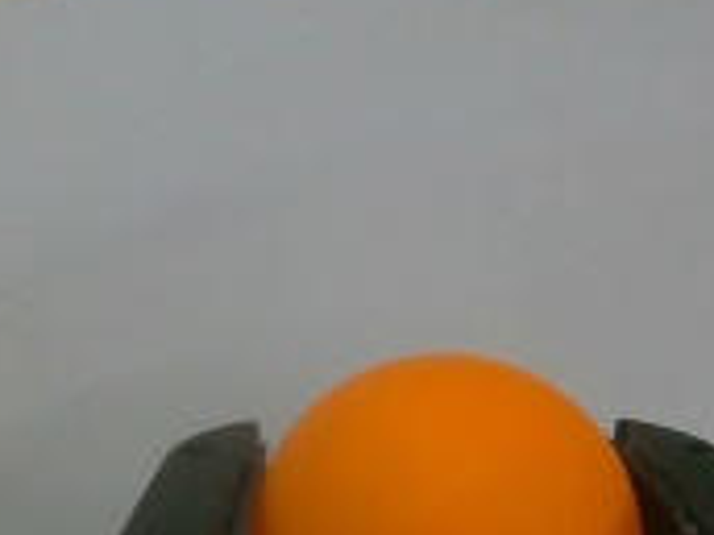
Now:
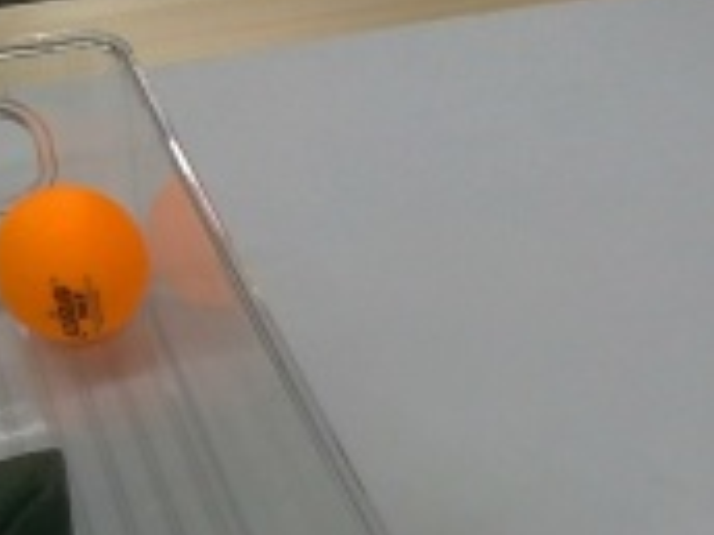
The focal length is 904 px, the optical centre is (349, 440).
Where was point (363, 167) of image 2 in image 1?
[106, 165]
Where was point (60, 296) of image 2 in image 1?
out of view
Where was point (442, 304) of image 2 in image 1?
[198, 352]
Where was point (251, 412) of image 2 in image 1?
out of view
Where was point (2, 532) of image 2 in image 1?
on the gripper
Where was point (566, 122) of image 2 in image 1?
[355, 95]
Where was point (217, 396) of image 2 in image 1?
out of view
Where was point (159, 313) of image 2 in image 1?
out of view
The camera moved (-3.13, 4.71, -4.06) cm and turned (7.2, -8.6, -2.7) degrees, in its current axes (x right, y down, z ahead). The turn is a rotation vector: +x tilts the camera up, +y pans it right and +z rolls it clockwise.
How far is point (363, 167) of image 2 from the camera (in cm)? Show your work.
Same point in image 1: (106, 165)
Lens distortion: small
Without the rotation = (106, 165) rotated by (-7.2, 8.6, 2.7) degrees = (262, 284)
Parallax in y = 284 − 167 = 117 px
Pixels from centre = 284 − 440 = -156 px
Depth = (focal length × move down − pixels from centre × move ahead) / parallax = (904 × 4.71 − (-156) × (-4.06)) / 117 = (4257.84 − 633.36) / 117 = 3624.48 / 117 = 31.0 cm
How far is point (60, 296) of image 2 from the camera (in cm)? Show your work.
Same point in image 1: out of view, so can't triangulate
Depth ≈ 22.4 cm
